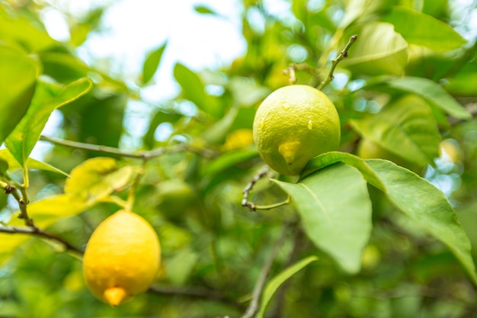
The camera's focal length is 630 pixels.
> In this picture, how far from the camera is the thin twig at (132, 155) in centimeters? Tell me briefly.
Looks like 63.8 centimetres.
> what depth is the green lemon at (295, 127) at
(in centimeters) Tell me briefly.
46.2 centimetres, roughly.
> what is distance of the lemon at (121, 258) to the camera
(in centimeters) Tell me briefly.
Somewhere near 55.1 centimetres.
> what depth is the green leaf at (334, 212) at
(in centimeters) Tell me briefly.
It's about 39.0 centimetres away.
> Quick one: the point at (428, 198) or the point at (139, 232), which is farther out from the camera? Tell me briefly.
That would be the point at (139, 232).
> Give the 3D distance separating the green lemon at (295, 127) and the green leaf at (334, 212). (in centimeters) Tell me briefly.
About 9.3 centimetres apart.
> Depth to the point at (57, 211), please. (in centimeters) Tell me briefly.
Around 61.9 centimetres.
